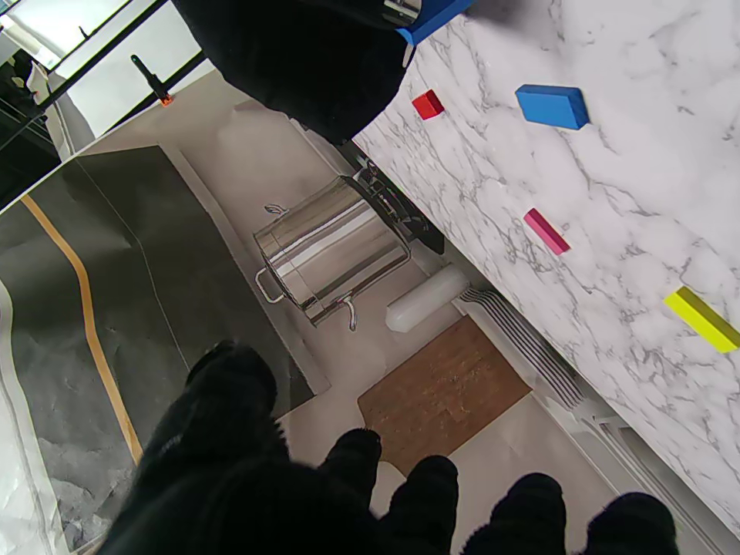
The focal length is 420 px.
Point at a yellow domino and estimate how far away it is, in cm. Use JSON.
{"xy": [685, 303], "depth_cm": 24.2}
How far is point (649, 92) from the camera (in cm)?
17.0
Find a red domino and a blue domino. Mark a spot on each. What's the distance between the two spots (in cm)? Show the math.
Red domino: pixel (545, 230), depth: about 34.2 cm
Blue domino: pixel (552, 105), depth: about 21.7 cm
Offset in the image plane: about 6.1 cm
Depth offset = 34.2 - 21.7 = 12.5 cm
Distance = sqrt(offset in the image plane^2 + depth offset^2) = sqrt(6.1^2 + 12.5^2) = 13.9 cm
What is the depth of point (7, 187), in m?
3.552
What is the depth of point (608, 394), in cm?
56.6
